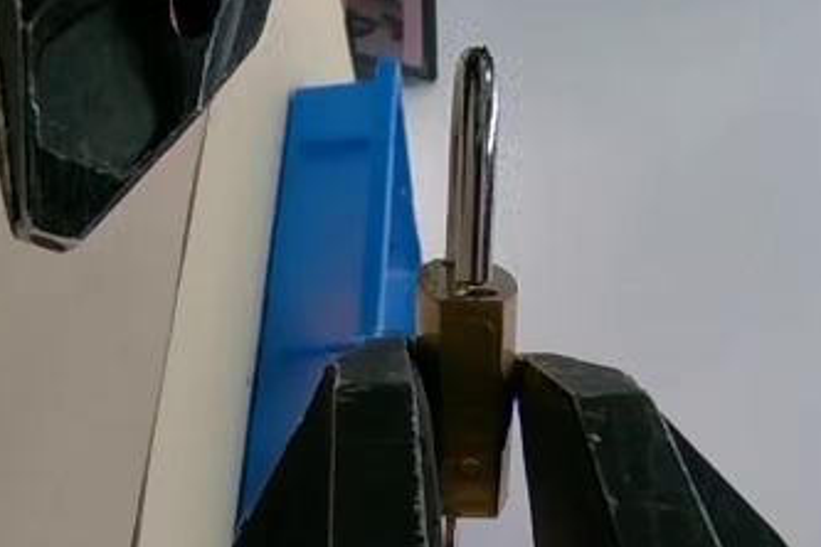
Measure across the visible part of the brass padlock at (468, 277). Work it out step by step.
True size ≈ 5.2 cm
Endpoints: (468, 50), (468, 518)
Size in pixels = 518 - 50 = 468 px
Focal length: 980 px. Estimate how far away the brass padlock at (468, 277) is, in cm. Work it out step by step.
Depth = focal length · true size / size in pixels = 980 · 5.2 / 468 = 10.9 cm
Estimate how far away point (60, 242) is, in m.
0.094
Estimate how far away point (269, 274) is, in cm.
48.8
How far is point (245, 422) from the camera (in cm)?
44.9
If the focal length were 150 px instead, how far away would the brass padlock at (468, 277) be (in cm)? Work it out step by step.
Depth = focal length · true size / size in pixels = 150 · 5.2 / 468 = 1.7 cm
